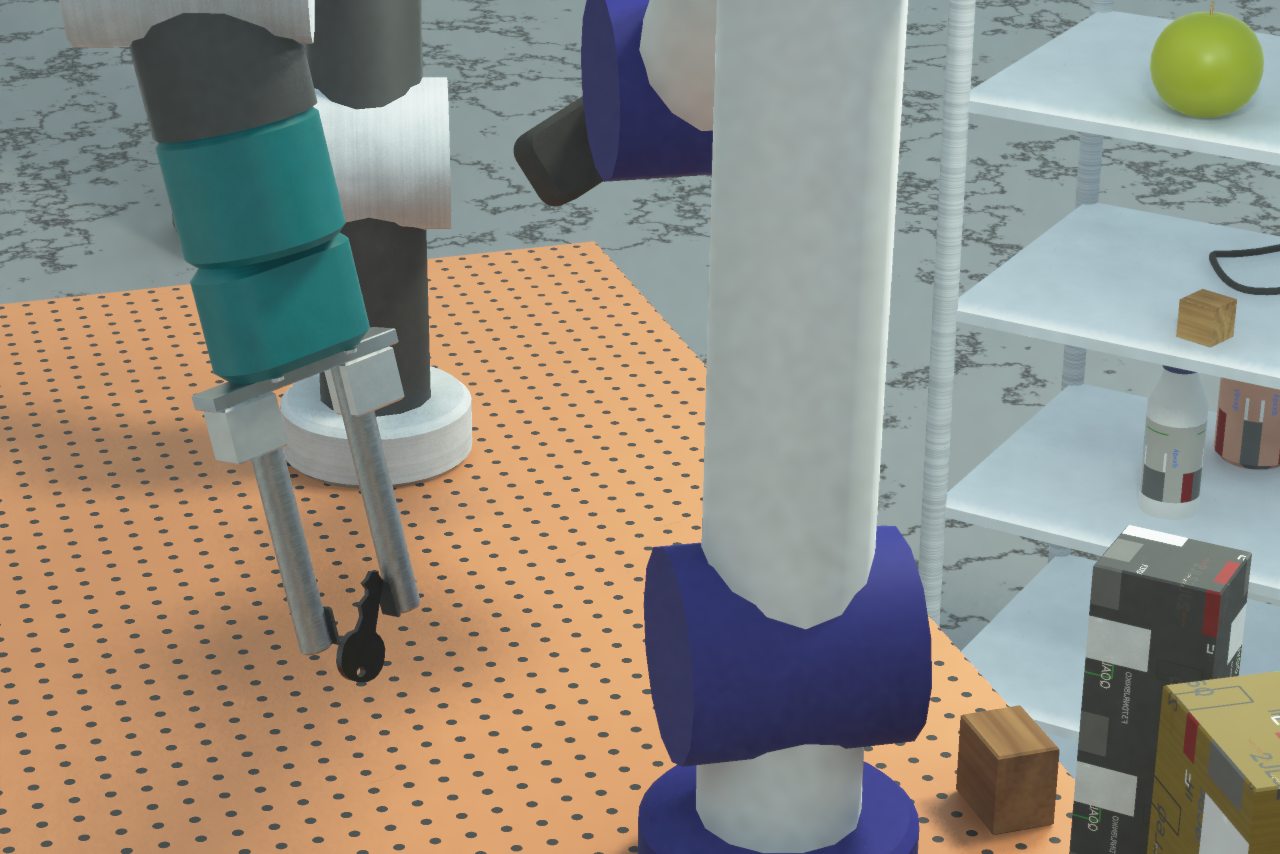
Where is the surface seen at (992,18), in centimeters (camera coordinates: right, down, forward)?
(63.3, -73.4, 491.5)

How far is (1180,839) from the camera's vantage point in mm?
905

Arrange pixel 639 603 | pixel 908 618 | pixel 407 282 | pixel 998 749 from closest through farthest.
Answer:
pixel 908 618 < pixel 998 749 < pixel 639 603 < pixel 407 282

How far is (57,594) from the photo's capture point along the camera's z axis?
1368mm

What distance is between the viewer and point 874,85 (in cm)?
96.2

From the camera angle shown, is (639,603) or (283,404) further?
(283,404)

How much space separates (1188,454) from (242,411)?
133.0cm

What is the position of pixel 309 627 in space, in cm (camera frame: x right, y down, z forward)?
(-12.6, 7.6, 104.3)

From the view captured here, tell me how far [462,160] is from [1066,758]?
6.189ft

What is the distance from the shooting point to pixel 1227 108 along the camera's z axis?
204.2cm

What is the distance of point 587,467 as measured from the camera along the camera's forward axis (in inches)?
59.44

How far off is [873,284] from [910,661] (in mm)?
156

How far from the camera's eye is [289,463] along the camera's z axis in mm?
1502

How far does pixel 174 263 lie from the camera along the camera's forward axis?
3755 mm

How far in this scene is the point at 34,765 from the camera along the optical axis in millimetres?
1219

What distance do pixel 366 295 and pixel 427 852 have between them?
394 millimetres

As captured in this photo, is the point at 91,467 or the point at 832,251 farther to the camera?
the point at 91,467
